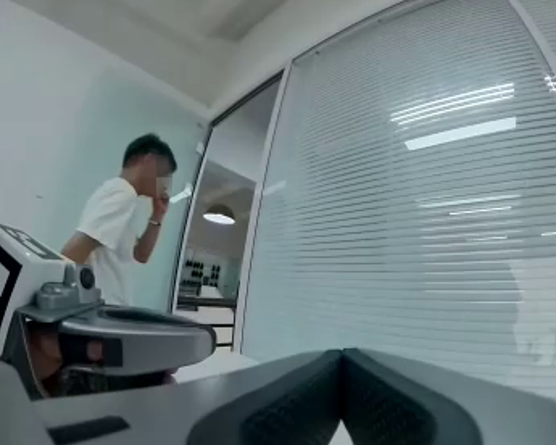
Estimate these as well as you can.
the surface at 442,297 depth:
0.449 m
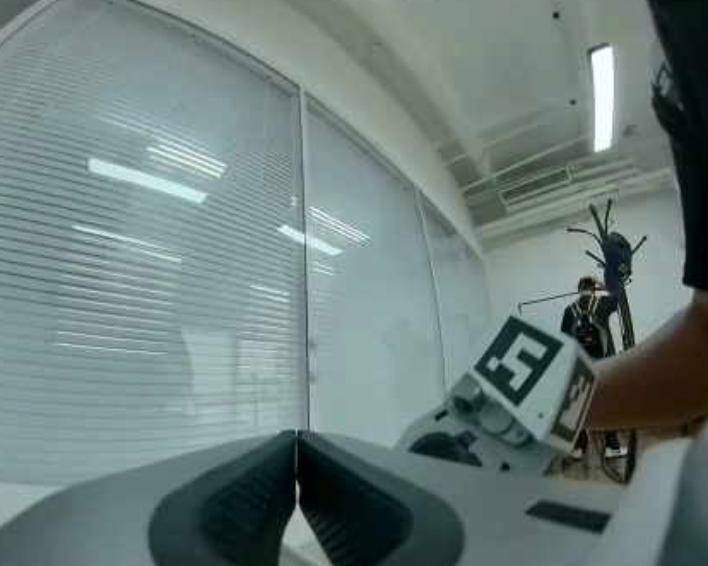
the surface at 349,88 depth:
1.668 m
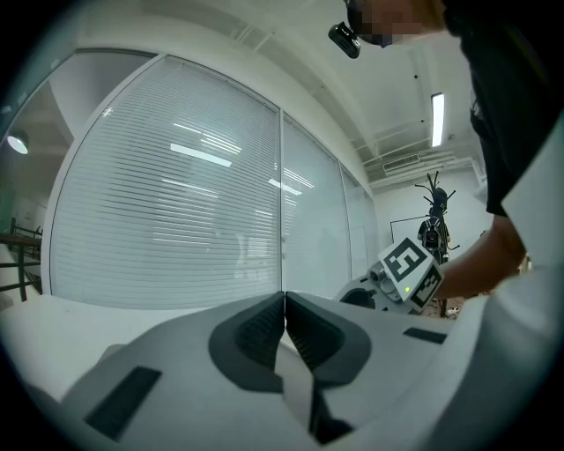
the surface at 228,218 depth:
0.612 m
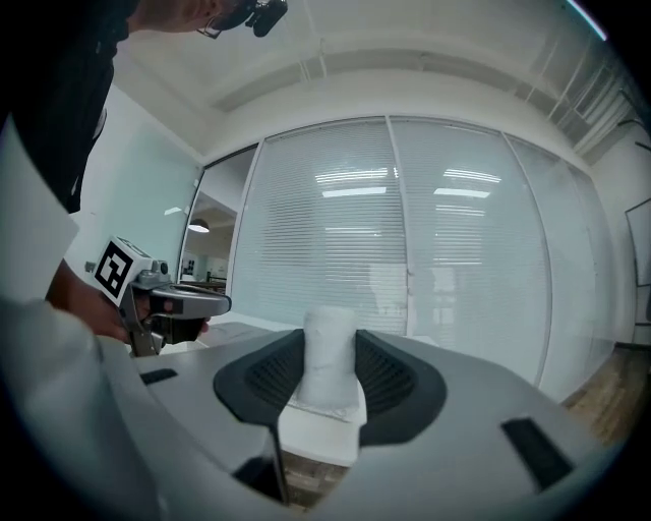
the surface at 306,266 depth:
0.829 m
